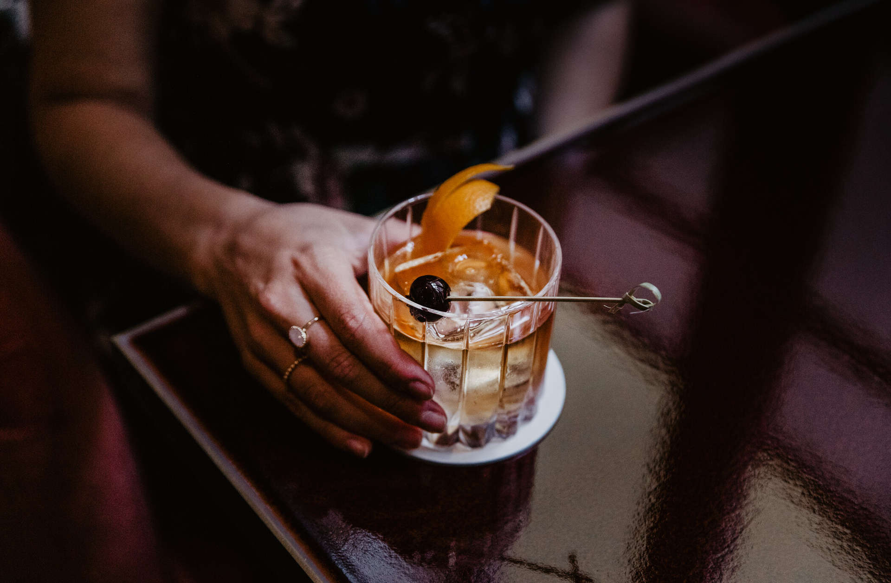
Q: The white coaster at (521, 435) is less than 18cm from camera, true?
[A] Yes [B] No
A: B
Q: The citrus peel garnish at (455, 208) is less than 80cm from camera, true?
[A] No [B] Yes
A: B
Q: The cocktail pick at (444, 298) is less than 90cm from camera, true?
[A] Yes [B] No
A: A
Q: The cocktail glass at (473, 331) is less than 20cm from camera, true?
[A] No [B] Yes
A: A
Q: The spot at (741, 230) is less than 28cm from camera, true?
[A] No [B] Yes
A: A
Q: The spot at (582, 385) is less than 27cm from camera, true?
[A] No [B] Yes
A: A
